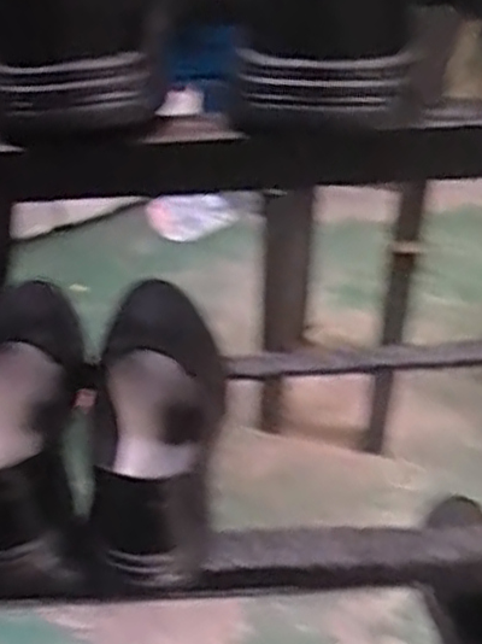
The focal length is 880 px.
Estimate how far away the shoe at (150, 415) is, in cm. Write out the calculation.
Edges: (175, 285), (136, 583)
Physical size across the view ≈ 21.1 cm
Size in pixels = sqrt((175 - 136)^2 + (583 - 285)^2) = 301 px
Depth = focal length * physical size / size in pixels = 880 * 21.1 / 301 = 61.7 cm
